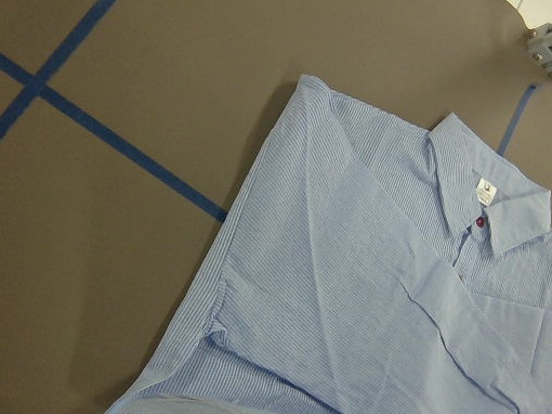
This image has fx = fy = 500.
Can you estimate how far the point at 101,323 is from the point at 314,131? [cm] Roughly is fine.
24
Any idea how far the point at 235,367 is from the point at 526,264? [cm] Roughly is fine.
36
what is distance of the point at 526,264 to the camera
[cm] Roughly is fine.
56
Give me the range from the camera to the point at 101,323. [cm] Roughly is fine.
37
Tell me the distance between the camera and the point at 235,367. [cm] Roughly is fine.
41
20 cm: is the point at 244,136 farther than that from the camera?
Yes
